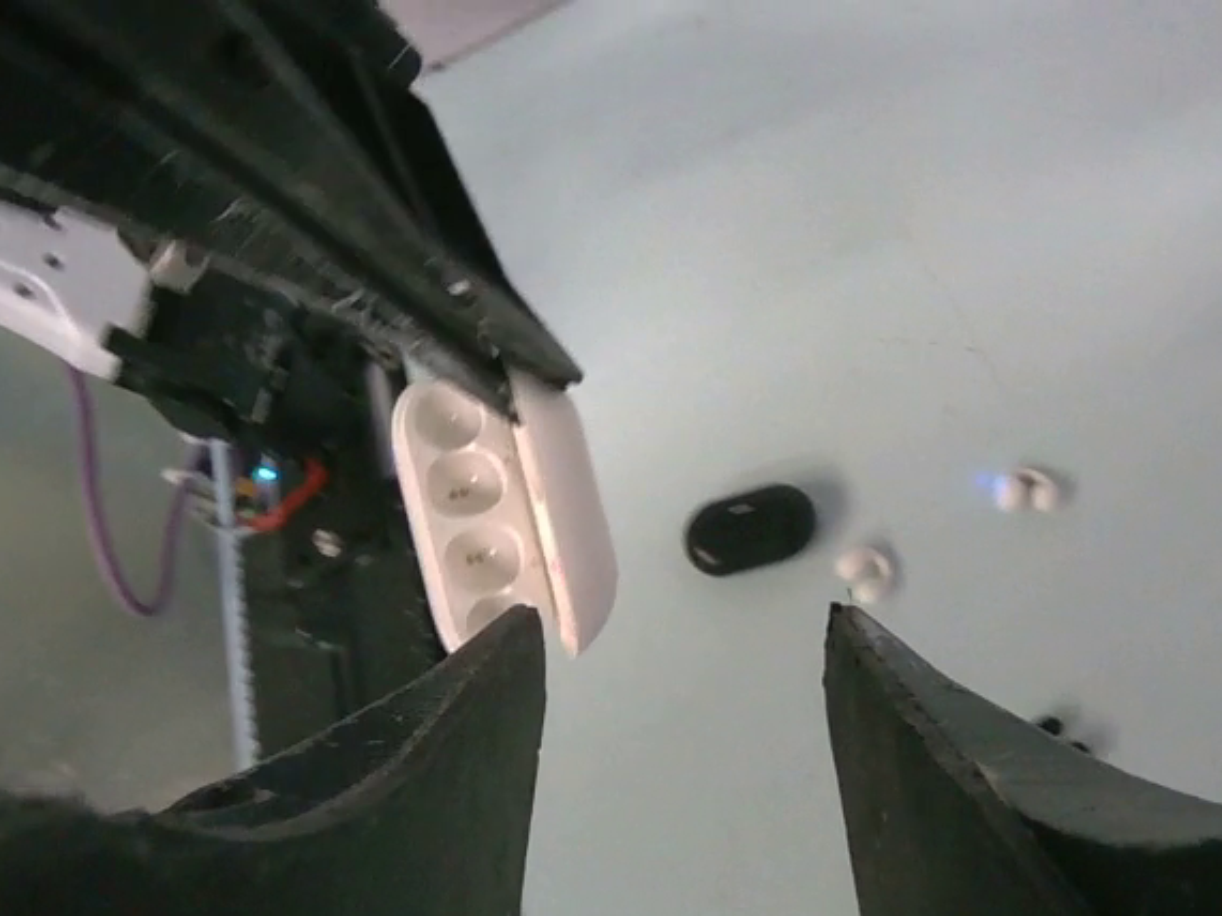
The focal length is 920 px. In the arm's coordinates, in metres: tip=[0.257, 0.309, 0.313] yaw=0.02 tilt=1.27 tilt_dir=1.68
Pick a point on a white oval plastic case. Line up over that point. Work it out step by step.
White oval plastic case: at (495, 476)
Where the gripper would land: (866, 785)
Error right in the image ≈ -0.052 m
Error up in the image ≈ 0.044 m
Image right, in the arm's axes = (cos(yaw), sin(yaw)) = (cos(0.02), sin(0.02)) = (1.000, 0.020)
Image up, in the arm's axes = (-sin(yaw), cos(yaw)) = (-0.020, 1.000)
Move = error right · image right + error up · image up = -0.052 · (1.000, 0.020) + 0.044 · (-0.020, 1.000) = (-0.053, 0.043) m
Goal = tip + move = (0.257, 0.309) + (-0.053, 0.043) = (0.204, 0.352) m
Distance to move = √((-0.053)² + 0.043²) = 0.068 m
Lined up before the move (within 0.02 m)? 0.068 ≥ 0.02, so no
